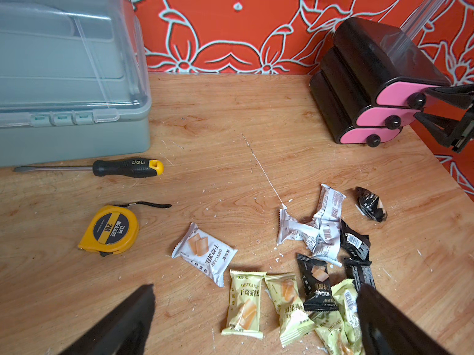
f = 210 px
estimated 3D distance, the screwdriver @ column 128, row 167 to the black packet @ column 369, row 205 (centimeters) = 45.1
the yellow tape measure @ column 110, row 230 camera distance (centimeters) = 27.7
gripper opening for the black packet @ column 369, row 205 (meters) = 0.045
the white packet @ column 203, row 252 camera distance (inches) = 11.6
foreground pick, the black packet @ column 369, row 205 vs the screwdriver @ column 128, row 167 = screwdriver
